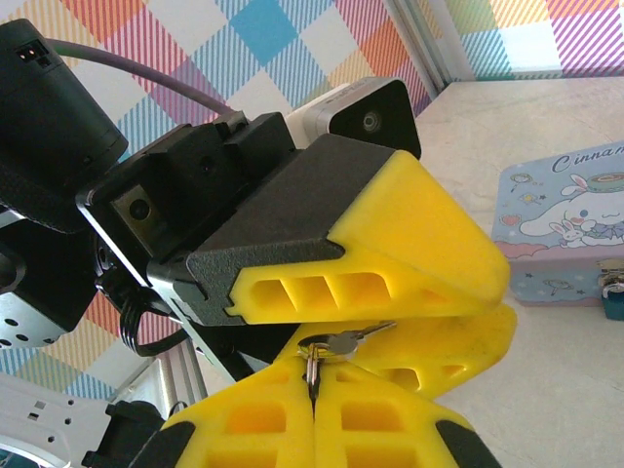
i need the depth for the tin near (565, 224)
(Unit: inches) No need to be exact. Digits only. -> 13
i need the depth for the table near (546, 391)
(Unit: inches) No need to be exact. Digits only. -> 12
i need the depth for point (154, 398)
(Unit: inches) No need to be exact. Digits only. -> 25
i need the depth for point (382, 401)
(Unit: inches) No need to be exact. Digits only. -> 3
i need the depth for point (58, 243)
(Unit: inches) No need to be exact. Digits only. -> 7
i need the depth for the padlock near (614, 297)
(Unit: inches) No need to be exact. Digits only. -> 12
